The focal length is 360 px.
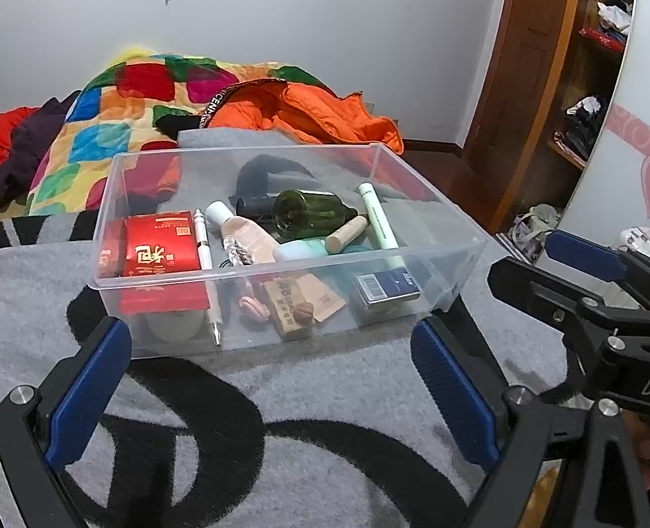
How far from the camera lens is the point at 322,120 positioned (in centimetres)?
55.8

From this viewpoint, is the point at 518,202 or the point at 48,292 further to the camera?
the point at 518,202

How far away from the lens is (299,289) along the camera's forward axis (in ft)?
0.648

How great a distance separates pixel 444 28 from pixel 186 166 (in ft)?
7.293

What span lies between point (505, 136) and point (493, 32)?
28.94 inches

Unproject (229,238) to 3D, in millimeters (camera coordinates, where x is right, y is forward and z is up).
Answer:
(-79, 288, 21)

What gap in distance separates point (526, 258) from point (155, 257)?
1592 millimetres

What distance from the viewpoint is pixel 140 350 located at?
0.612 ft

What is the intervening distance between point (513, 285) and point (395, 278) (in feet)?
0.316

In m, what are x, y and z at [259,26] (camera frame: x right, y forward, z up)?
(-0.289, 1.451, 1.165)

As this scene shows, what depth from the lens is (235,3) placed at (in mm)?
1318

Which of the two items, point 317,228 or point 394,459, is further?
point 317,228

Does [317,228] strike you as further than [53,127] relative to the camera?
No

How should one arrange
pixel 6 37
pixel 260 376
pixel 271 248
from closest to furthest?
pixel 260 376 < pixel 271 248 < pixel 6 37

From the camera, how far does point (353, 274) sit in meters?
0.205

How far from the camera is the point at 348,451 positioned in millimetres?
181

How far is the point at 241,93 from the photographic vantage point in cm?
60.0

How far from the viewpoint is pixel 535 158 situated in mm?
1290

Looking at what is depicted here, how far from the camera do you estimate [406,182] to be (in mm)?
316

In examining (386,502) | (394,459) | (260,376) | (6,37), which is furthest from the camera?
(6,37)

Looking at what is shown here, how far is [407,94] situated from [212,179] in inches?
83.65

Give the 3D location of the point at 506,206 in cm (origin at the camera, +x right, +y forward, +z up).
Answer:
(82.7, 144.8, 23.0)

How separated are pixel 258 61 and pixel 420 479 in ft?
6.103
